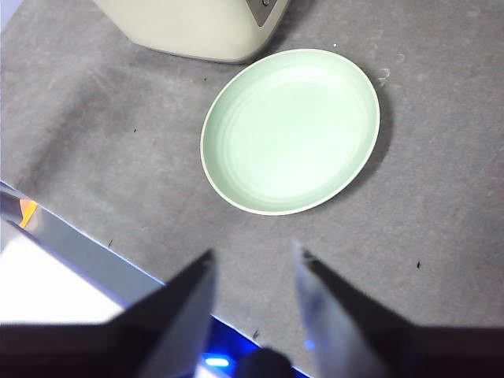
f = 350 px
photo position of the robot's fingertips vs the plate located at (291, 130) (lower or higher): Lower.
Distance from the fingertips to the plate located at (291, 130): 11 inches.
